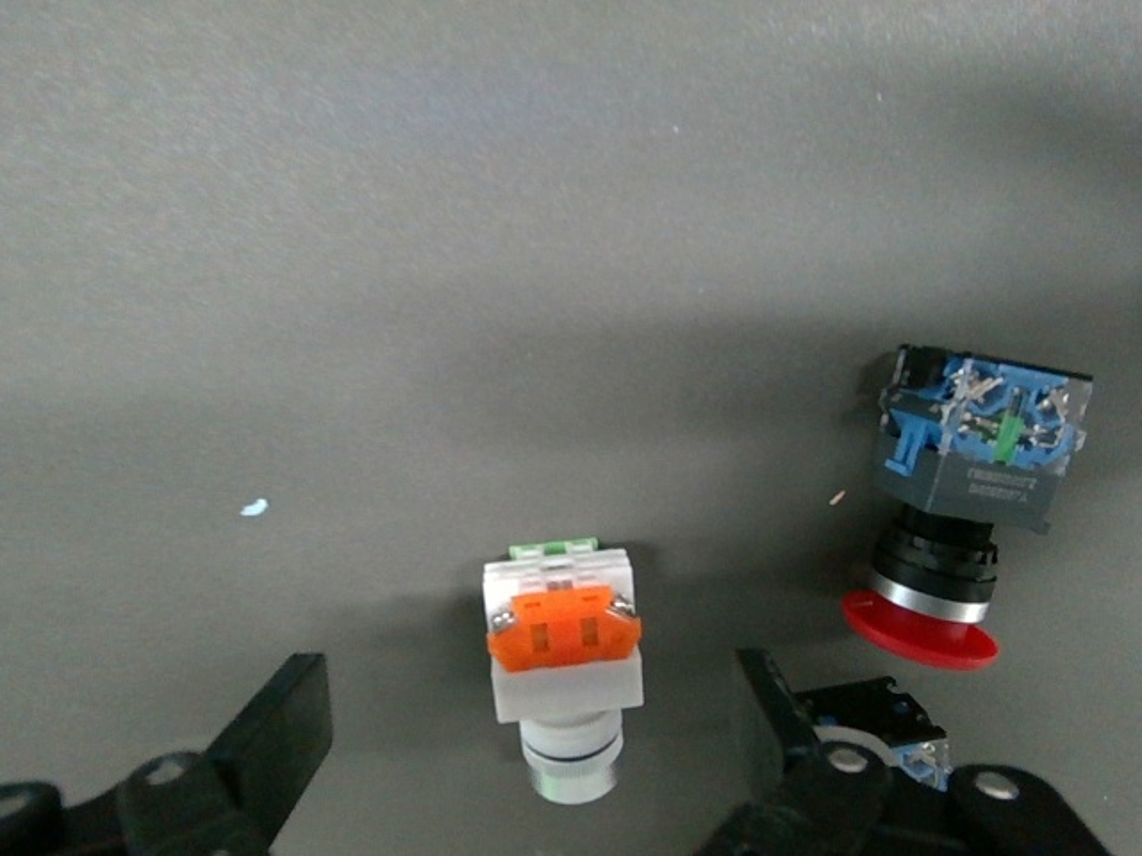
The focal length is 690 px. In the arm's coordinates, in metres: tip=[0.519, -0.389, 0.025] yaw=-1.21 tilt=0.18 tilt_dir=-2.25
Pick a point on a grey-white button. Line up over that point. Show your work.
Grey-white button: at (562, 669)
Spot straight below the gripper: (532, 688)
Error right in the picture: about 0.007 m
Error up in the picture: about 0.005 m
Picture right, in the arm's axes = (cos(yaw), sin(yaw)) = (cos(-1.21), sin(-1.21)) = (0.353, -0.936)
Picture up, in the arm's axes = (-sin(yaw), cos(yaw)) = (0.936, 0.353)
Move = error right * picture right + error up * picture up = 0.007 * (0.353, -0.936) + 0.005 * (0.936, 0.353) = (0.007, -0.005) m
New position = tip + move = (0.519, -0.389) + (0.007, -0.005) = (0.526, -0.394) m
Distance to move = sqrt(0.007^2 + (-0.005)^2) = 0.009 m
Already lined up (within 0.02 m)? 0.009 < 0.02, so yes
